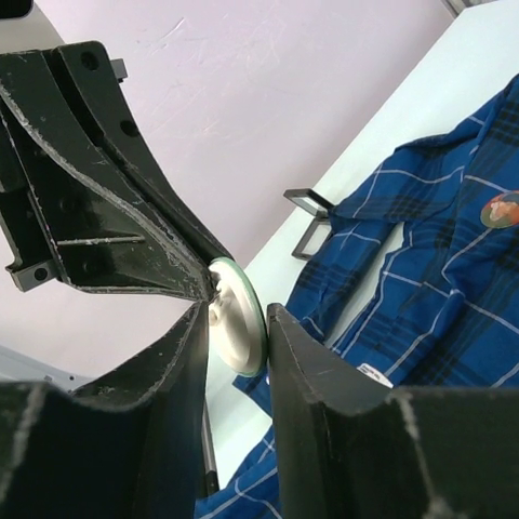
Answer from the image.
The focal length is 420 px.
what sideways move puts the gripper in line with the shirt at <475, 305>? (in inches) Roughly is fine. Right 8in
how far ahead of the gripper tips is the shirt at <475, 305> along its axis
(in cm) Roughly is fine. 11cm
